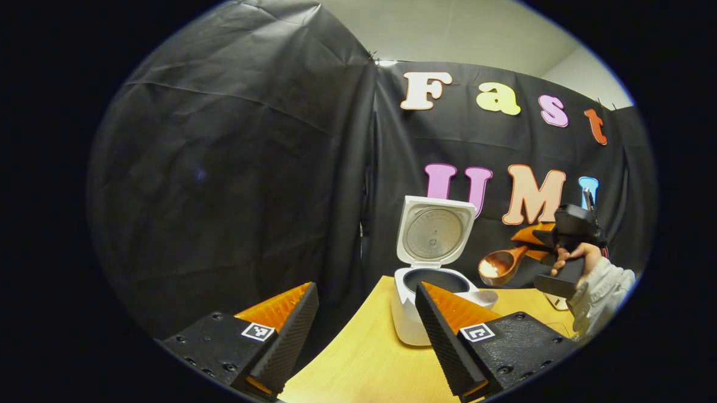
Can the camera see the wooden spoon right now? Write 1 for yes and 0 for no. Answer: 1
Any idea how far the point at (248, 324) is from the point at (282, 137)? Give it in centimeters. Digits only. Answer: 47.9
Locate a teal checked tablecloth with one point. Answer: Not in view.
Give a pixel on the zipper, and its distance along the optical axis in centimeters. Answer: Not visible.
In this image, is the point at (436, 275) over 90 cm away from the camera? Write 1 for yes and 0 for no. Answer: 0
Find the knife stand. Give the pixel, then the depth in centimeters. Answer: Not in this picture.
